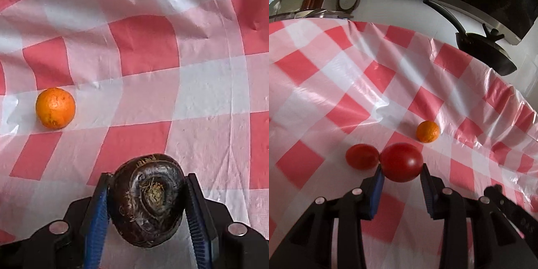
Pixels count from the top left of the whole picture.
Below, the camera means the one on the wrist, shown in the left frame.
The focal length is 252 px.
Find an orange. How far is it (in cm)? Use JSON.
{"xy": [55, 108], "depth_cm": 22.0}
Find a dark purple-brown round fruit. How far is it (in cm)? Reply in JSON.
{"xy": [148, 199], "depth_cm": 10.3}
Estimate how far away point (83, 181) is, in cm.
18.1
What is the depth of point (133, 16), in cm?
19.8
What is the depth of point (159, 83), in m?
0.215
